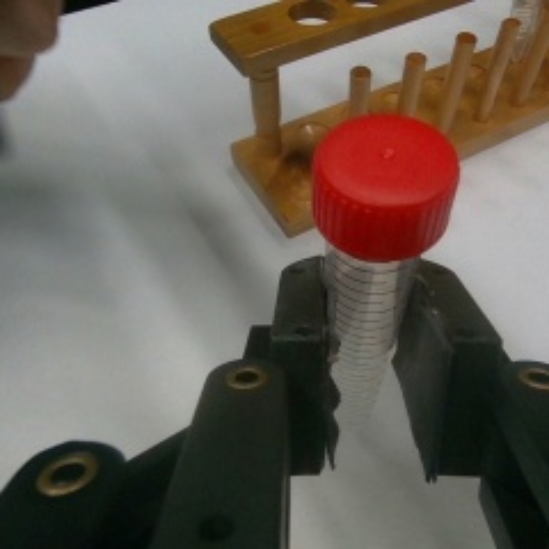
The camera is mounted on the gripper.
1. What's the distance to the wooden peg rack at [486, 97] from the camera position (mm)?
276 millimetres or so.
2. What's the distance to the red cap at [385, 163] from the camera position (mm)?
56 millimetres or so.
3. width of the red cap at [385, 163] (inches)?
Probably around 0.6 inches.
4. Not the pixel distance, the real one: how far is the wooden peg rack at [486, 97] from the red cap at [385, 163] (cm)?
About 25.2 centimetres, straight-line.
